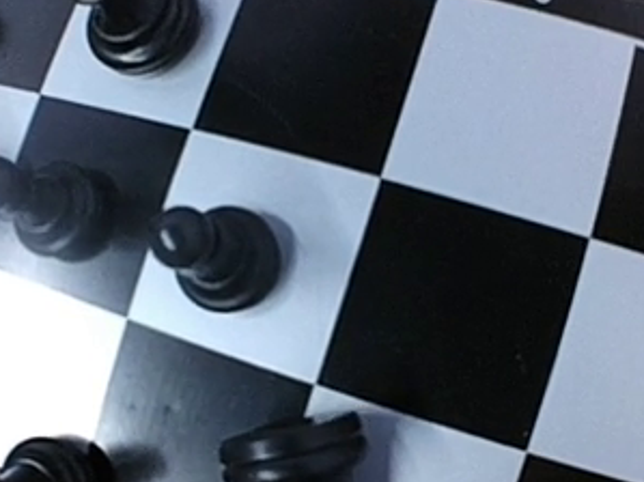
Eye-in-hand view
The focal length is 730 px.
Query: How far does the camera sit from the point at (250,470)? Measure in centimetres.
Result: 8.6 cm.
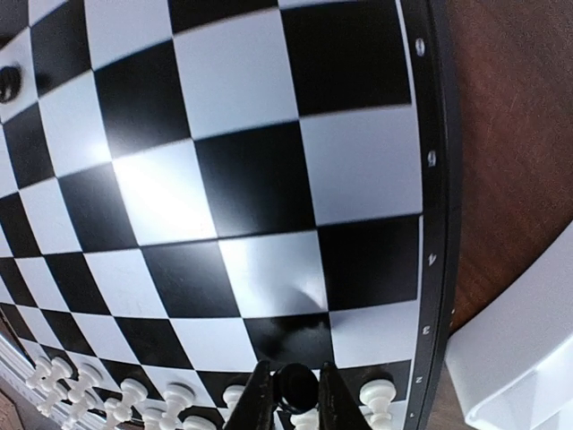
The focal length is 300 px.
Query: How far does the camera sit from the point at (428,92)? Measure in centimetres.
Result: 7.3 cm.
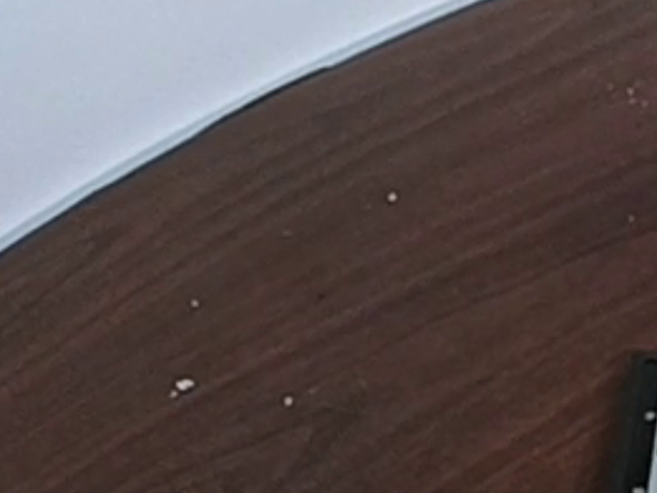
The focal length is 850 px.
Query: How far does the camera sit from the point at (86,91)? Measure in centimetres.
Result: 50.6 cm.
